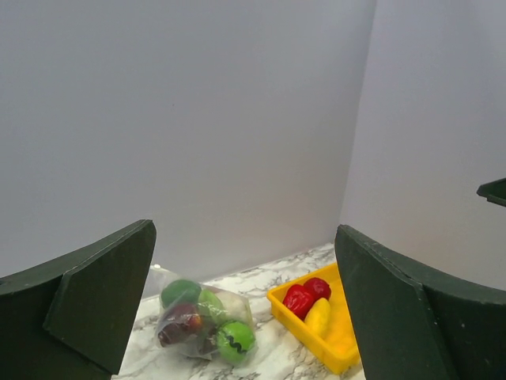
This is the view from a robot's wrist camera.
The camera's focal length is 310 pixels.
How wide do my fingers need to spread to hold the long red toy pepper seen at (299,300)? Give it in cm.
6.5 cm.

